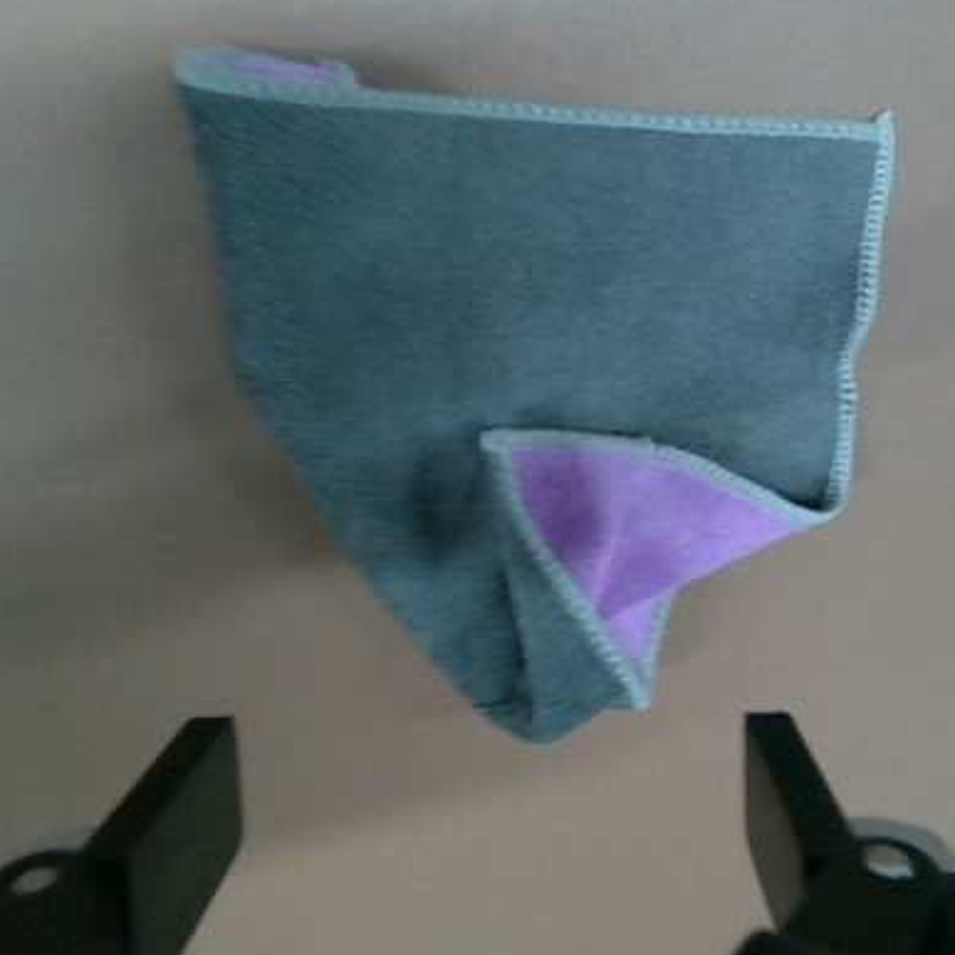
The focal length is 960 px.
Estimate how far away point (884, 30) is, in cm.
25.2
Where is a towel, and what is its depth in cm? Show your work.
Location: (543, 342)
Edges: (240, 381), (853, 442)
Size in pixels = √((853 - 240)² + (442 - 381)²) = 616 px
Physical size ≈ 17.7 cm
Depth = focal length × physical size / size in pixels = 960 × 17.7 / 616 = 27.6 cm
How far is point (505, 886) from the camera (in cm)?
34.4
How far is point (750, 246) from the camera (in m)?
0.27
